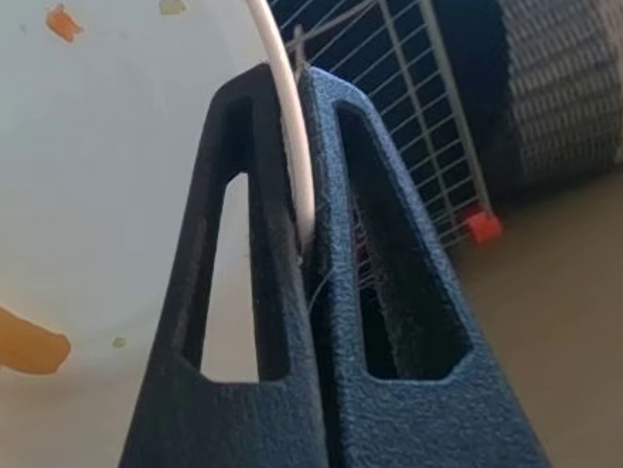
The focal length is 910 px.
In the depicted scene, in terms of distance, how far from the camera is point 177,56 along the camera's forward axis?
135 millimetres

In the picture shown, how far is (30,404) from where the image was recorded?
0.15 meters

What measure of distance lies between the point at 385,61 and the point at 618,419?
0.40 metres

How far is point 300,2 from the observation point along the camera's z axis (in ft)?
2.84

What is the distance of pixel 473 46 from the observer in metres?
0.93

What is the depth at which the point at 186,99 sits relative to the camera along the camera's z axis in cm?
13.8

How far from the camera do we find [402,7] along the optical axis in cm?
88.4

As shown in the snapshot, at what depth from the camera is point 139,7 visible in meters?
0.13

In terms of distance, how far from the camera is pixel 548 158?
1048 mm

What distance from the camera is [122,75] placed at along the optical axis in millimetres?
139

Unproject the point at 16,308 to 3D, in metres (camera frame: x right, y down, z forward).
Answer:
(-0.052, 0.013, 0.159)

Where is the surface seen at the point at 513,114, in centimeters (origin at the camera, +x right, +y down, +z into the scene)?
(21.4, -13.0, 99.4)

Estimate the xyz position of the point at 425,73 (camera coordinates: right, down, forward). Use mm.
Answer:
(114, -164, 933)
